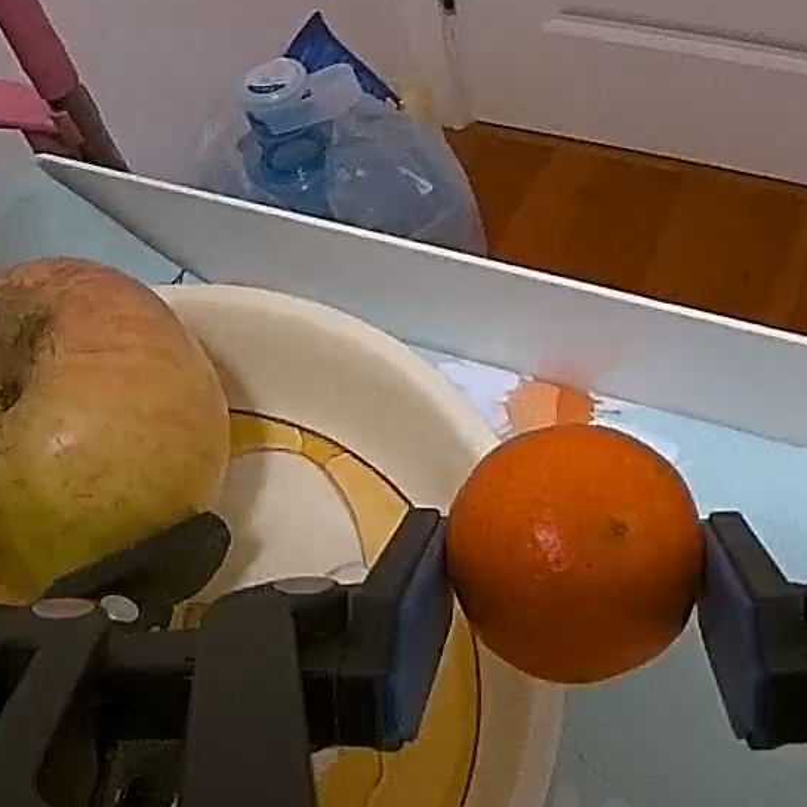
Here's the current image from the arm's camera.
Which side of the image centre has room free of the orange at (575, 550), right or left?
Left.
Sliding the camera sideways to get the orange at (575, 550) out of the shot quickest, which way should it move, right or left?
Left.
